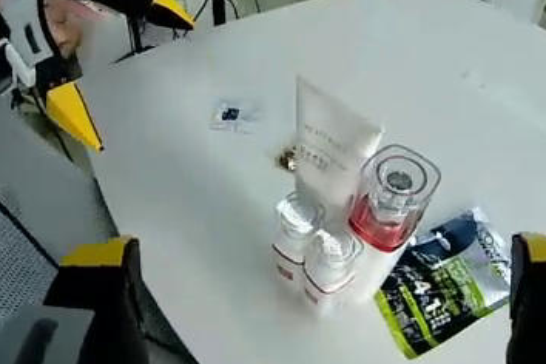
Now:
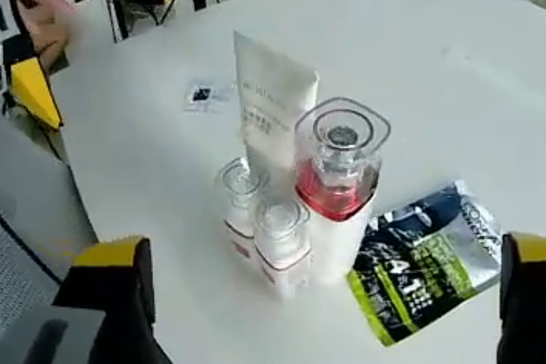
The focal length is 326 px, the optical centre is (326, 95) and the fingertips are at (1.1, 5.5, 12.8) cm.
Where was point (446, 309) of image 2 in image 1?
[462, 325]
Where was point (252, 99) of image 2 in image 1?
[310, 139]
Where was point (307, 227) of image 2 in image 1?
[359, 257]
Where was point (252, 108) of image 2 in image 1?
[310, 148]
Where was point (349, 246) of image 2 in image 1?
[384, 270]
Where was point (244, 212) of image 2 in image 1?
[299, 241]
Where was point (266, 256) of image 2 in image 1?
[315, 281]
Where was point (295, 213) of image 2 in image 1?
[349, 244]
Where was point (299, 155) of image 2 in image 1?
[357, 194]
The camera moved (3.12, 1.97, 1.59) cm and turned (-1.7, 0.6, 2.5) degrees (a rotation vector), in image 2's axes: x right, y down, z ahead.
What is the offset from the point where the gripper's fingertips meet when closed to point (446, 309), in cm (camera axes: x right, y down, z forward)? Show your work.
Match in image 1: (462, 325)
Lens distortion: too large to triangulate
Depth by eye ≈ 21.1 cm
Right of the camera ≈ 9.8 cm
Down from the camera ≈ 17.5 cm
Offset = (right, down, depth) - fingertips = (9.8, 17.5, 21.1) - (1.1, 5.5, 12.8) = (8.7, 12.0, 8.3) cm
If I closed now, would that point be between the fingertips? no
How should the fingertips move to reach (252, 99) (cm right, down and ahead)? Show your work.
Match in image 1: (310, 139)
Lens distortion: small
Without the rotation = (310, 139) rotated by (1.7, -0.6, -2.5) degrees = (308, 130)
Shift in x = 308 - 252 = 56 px
Pixels from centre = 308 - 326 = -18 px
Depth = (focal length * move right - pixels from centre * move ahead) / shift = (326 * 3.12 - (-18) * 1.59) / 56 = (1017.12 - (-28.62)) / 56 = 1045.74 / 56 = 18.7 cm
Right of the camera = (x - centre x) * depth / focal length = (252 - 326) * 18.7 / 326 = -4.2 cm
Down from the camera = (y - centre y) * depth / focal length = (99 - 95) * 18.7 / 326 = 0.2 cm
Offset = (right, down, depth) - fingertips = (-4.2, 0.2, 18.7) - (1.1, 5.5, 12.8) = (-5.3, -5.3, 5.9) cm
If I closed now, would that point be between the fingertips? no
